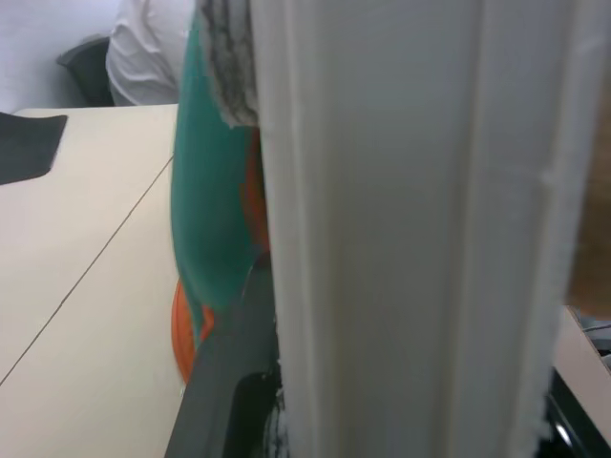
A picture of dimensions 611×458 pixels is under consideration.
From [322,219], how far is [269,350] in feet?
0.08

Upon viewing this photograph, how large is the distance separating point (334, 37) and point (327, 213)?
2.4cm

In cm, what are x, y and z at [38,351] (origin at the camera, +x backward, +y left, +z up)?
(-29.5, 21.2, -9.6)

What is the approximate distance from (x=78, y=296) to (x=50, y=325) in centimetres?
3.3

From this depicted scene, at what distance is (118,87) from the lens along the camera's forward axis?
2.864 ft

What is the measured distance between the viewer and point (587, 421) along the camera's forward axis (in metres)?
0.06

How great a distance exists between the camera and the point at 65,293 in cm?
34.2

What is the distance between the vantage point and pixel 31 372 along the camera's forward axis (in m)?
0.28

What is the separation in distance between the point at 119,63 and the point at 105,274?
2.212 ft

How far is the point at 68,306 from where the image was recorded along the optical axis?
0.33 metres

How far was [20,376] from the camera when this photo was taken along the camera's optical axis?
0.28 metres

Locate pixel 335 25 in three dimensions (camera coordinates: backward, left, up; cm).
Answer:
(-4.9, -0.4, 2.7)

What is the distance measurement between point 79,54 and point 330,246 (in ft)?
3.17

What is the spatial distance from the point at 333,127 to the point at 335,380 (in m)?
0.04

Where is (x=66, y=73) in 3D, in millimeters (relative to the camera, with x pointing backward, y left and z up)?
(-784, 505, 331)

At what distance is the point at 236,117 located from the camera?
6.2 centimetres

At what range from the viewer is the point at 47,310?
12.87 inches

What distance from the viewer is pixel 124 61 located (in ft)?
2.75
